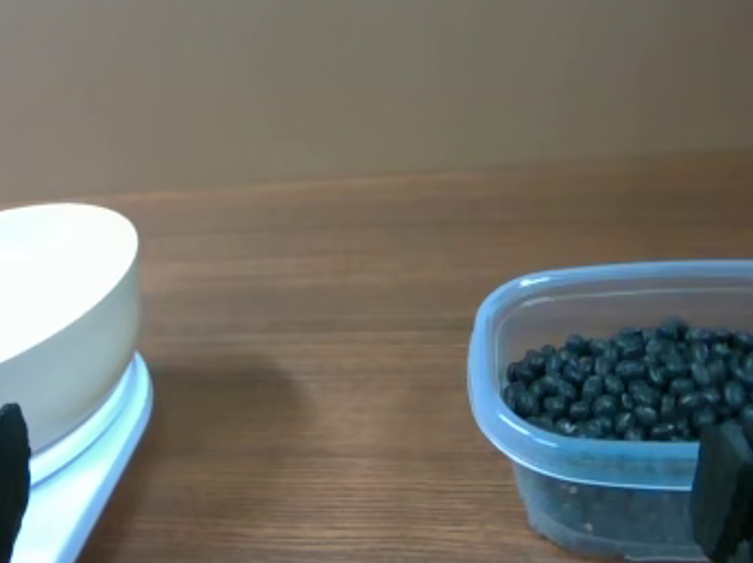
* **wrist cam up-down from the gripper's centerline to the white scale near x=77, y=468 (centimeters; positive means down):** 17.8
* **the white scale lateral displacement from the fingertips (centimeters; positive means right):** -13.7
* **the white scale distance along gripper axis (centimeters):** 17.0
